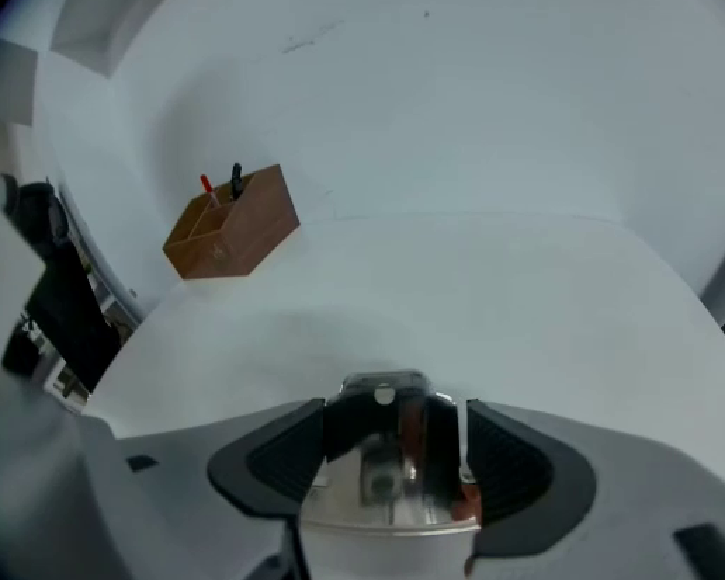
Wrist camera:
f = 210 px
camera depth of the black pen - 26.0 cm
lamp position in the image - lamp not found
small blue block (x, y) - not in view
